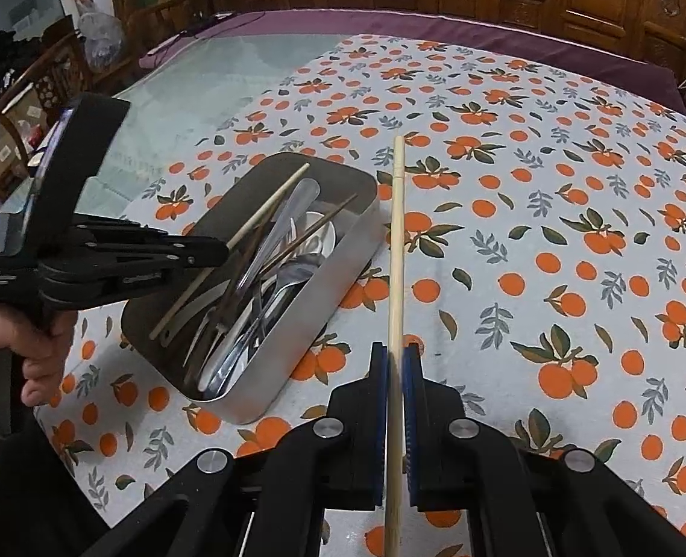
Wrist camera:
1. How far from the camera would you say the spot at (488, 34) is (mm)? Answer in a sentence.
From the viewpoint of this photo, the spot at (488, 34) is 851 mm away.
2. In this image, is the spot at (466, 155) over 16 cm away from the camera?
Yes
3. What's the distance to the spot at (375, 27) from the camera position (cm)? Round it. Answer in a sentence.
The spot at (375, 27) is at a depth of 97 cm.
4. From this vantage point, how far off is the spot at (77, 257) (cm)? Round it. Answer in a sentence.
Measured from the camera, the spot at (77, 257) is 14 cm away.
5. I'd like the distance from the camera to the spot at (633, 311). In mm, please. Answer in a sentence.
The distance between the lens and the spot at (633, 311) is 228 mm.
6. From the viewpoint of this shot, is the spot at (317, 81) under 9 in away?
No
